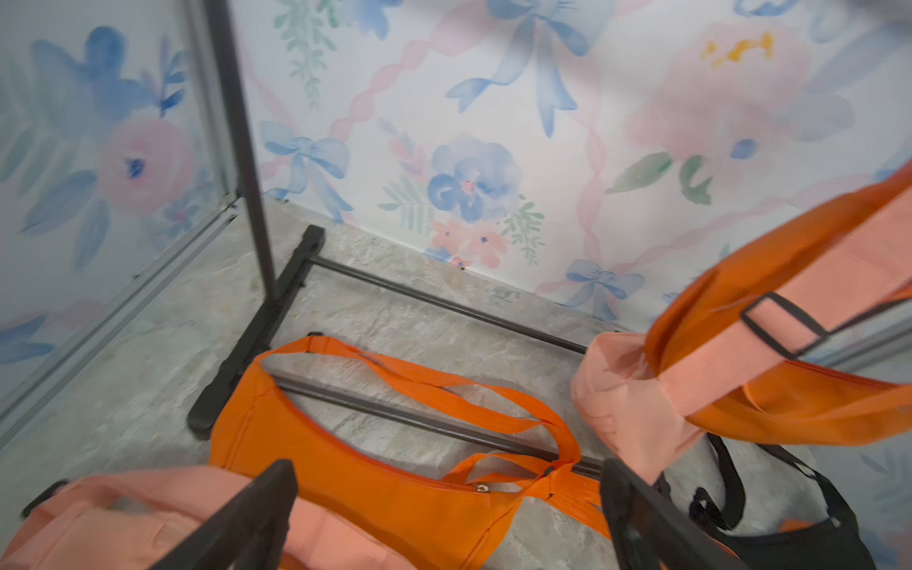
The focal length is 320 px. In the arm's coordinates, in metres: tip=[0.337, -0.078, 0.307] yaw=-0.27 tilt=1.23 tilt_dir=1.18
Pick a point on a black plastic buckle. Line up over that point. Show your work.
Black plastic buckle: at (793, 309)
Where the gripper would land: (354, 559)
Gap right in the image: about 0.272 m
Gap up in the image: about 0.126 m
Image right, in the arm's axes = (cos(yaw), sin(yaw)) = (cos(-0.27), sin(-0.27)) = (0.964, -0.267)
Image up, in the arm's axes = (-sin(yaw), cos(yaw)) = (0.267, 0.964)
Move = gap right * image right + gap up * image up = 0.272 * (0.964, -0.267) + 0.126 * (0.267, 0.964) = (0.296, 0.049) m
Goal = tip + move = (0.337, -0.078) + (0.296, 0.049) = (0.633, -0.029) m
Distance to move = sqrt(0.296^2 + 0.049^2) = 0.300 m
Lined up before moving (within 0.02 m)? 0.300 >= 0.02, so no
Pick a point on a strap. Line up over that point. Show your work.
Strap: at (413, 381)
Where the gripper would land: (354, 559)
Gap right in the image: about 0.044 m
Gap up in the image: about 0.178 m
Image right, in the arm's axes = (cos(yaw), sin(yaw)) = (cos(-0.27), sin(-0.27)) = (0.964, -0.267)
Image up, in the arm's axes = (-sin(yaw), cos(yaw)) = (0.267, 0.964)
Move = gap right * image right + gap up * image up = 0.044 * (0.964, -0.267) + 0.178 * (0.267, 0.964) = (0.090, 0.160) m
Goal = tip + move = (0.337, -0.078) + (0.090, 0.160) = (0.427, 0.082) m
Distance to move = sqrt(0.090^2 + 0.160^2) = 0.184 m
Lined up before moving (within 0.02 m)? 0.184 >= 0.02, so no
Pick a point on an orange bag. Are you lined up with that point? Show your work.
Orange bag: at (714, 373)
Where the gripper would land: (354, 559)
Gap right in the image: about 0.257 m
Gap up in the image: about 0.109 m
Image right, in the arm's axes = (cos(yaw), sin(yaw)) = (cos(-0.27), sin(-0.27)) = (0.964, -0.267)
Image up, in the arm's axes = (-sin(yaw), cos(yaw)) = (0.267, 0.964)
Move = gap right * image right + gap up * image up = 0.257 * (0.964, -0.267) + 0.109 * (0.267, 0.964) = (0.277, 0.036) m
Goal = tip + move = (0.337, -0.078) + (0.277, 0.036) = (0.614, -0.042) m
Distance to move = sqrt(0.277^2 + 0.036^2) = 0.279 m
Lined up (within 0.02 m)? 0.279 >= 0.02, so no
